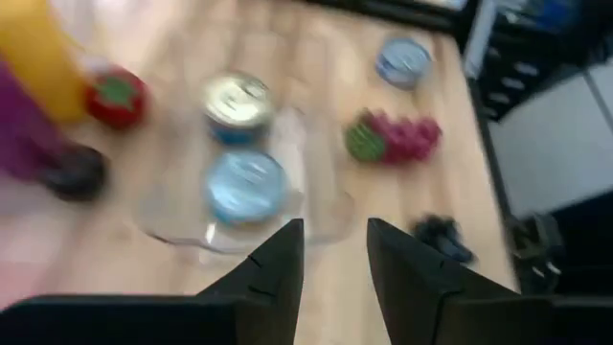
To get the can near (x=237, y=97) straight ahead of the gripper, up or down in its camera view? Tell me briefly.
The gripper should go up.
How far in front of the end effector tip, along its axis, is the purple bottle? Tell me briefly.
I'd say 0.190 metres.
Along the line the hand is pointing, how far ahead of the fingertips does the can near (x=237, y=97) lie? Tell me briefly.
0.283 metres along the approach axis.
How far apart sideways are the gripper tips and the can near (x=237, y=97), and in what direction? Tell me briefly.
That's 0.097 metres to the left.
